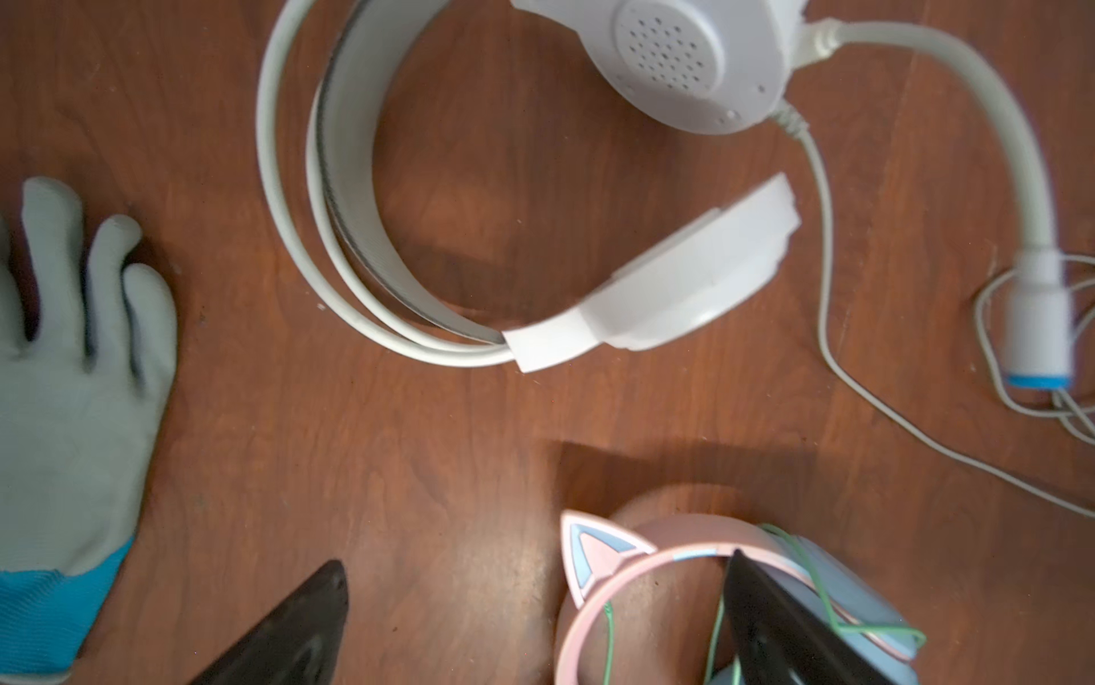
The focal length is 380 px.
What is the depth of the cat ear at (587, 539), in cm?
20.7
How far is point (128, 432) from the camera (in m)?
0.193
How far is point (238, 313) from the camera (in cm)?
20.8
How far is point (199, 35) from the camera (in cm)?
19.5
